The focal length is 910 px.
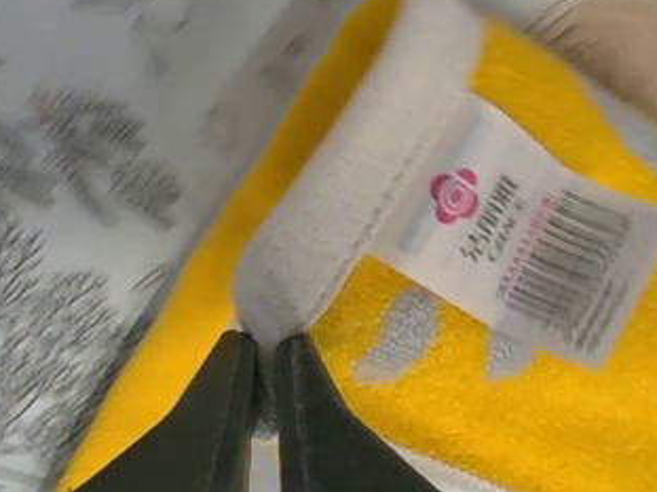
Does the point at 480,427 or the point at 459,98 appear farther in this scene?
the point at 480,427

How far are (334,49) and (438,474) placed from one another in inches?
3.33

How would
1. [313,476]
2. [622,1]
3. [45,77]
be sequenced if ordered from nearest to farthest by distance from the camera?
[313,476] < [45,77] < [622,1]

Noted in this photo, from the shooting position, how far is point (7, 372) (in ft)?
0.559

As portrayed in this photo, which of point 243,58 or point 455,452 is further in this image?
point 455,452

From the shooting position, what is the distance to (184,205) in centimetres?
16.5

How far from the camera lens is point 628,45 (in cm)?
17.9

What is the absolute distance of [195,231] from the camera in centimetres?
16.8

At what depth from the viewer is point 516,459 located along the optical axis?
7.34 inches

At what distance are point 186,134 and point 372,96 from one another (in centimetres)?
3.4

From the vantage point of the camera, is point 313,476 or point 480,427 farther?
point 480,427

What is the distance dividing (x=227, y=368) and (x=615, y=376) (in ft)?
0.327

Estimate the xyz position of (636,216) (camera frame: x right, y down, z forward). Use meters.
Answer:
(0.059, -0.006, 0.178)

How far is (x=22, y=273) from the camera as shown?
0.161 metres

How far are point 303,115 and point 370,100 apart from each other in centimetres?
1.5

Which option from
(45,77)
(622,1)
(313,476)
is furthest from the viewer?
(622,1)

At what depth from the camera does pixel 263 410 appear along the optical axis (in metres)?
0.127

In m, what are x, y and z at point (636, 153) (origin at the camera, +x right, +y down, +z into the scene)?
(0.058, -0.018, 0.175)

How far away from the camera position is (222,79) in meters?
0.156

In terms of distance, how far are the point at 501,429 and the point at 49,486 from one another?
3.68 inches

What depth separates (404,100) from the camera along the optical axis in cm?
14.9

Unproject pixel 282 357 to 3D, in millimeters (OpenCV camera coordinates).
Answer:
(-7, 16, 131)
